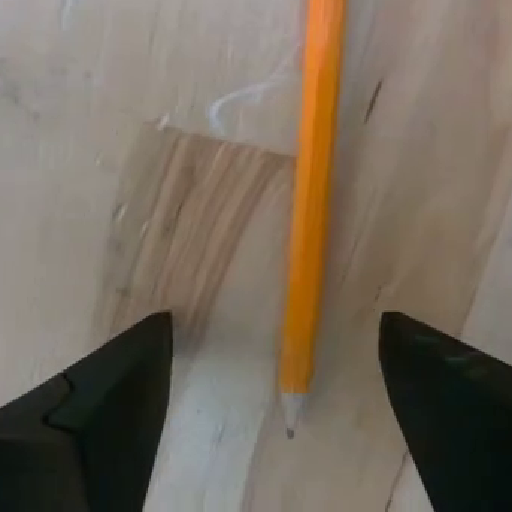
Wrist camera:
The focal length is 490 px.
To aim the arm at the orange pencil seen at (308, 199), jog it 0.5 centimeters right and 3.0 centimeters up.
